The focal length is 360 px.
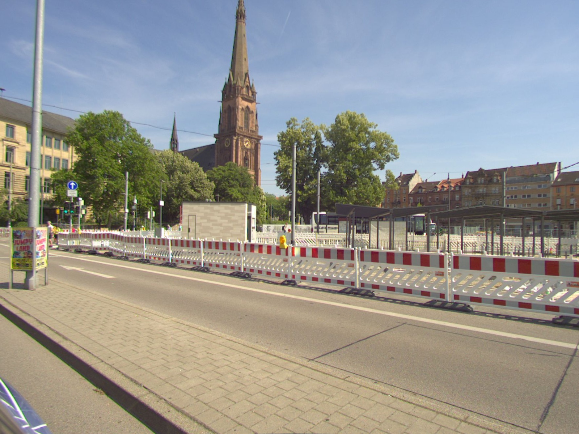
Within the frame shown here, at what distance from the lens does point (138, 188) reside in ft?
203

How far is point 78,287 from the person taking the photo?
7.90m

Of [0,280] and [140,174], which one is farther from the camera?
[140,174]

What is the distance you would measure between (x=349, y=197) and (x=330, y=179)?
163 inches

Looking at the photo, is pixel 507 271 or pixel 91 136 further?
pixel 91 136

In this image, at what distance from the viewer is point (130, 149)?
62.7 metres

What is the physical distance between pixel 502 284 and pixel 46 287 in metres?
12.3

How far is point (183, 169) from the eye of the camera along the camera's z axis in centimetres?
7090

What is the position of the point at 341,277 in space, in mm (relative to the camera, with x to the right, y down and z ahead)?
(1638, 1846, 11226)

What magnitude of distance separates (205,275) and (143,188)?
58.0 metres

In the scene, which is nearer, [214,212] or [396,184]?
[214,212]

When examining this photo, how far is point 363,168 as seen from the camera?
193ft

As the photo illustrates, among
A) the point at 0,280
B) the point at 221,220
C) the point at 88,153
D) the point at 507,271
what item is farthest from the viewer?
the point at 88,153

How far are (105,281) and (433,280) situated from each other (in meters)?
9.17

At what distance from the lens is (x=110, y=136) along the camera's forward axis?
6044cm

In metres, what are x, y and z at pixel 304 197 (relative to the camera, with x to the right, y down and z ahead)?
(2.43, -2.97, 56.79)

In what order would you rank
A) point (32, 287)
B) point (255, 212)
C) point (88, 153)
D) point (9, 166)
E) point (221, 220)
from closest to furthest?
point (32, 287)
point (221, 220)
point (255, 212)
point (88, 153)
point (9, 166)

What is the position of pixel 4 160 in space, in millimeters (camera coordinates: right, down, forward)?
(-48991, -9440, 63131)

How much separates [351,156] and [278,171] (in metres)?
12.7

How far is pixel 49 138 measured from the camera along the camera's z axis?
71.6m

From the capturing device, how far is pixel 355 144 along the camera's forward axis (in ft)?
182

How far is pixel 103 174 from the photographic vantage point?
5787 cm

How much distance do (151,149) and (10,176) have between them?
24.9 metres
